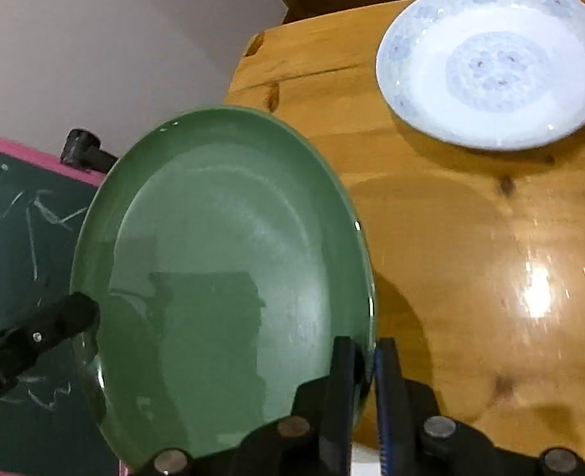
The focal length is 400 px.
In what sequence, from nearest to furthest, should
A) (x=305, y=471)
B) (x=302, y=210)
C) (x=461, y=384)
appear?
(x=305, y=471)
(x=302, y=210)
(x=461, y=384)

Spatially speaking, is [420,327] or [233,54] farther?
[233,54]

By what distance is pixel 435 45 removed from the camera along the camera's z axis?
10.86 inches

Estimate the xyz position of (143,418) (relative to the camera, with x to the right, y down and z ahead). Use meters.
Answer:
(-0.076, 0.086, 0.170)

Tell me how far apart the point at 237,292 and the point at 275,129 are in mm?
65

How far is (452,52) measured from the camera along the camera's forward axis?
270mm

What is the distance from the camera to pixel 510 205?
0.223 metres

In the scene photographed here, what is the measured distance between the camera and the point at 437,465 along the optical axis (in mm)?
65

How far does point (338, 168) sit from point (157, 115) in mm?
836

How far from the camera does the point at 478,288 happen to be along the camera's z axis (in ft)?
0.723

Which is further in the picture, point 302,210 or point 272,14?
point 272,14

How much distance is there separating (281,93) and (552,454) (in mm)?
365

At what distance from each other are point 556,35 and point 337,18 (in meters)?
0.222

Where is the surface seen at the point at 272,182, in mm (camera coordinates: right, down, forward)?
(-8, -22, 157)

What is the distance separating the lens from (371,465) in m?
0.205

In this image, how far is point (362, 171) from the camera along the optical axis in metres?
0.290

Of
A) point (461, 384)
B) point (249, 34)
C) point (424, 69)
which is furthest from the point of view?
point (249, 34)

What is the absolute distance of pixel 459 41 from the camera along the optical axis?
268mm

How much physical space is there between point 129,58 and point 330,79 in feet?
2.538

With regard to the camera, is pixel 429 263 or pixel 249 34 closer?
pixel 429 263

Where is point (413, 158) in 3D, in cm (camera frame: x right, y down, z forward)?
(8.6, -5.7, 27.1)

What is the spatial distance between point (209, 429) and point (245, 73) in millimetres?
365

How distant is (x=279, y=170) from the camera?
0.154m
